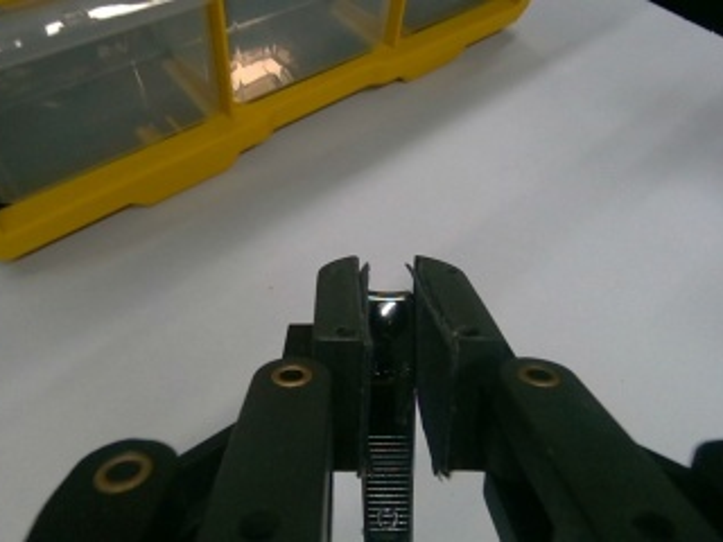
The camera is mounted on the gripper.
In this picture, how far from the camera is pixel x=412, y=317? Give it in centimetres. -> 9.1 cm.
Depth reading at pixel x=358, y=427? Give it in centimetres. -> 7.6 cm.
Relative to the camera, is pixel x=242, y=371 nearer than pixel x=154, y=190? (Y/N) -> Y.
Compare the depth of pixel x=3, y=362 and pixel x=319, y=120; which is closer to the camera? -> Pixel x=3, y=362.
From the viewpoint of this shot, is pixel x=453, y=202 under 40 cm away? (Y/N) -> Y.
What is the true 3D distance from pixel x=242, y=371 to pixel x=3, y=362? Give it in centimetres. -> 9.8 cm.
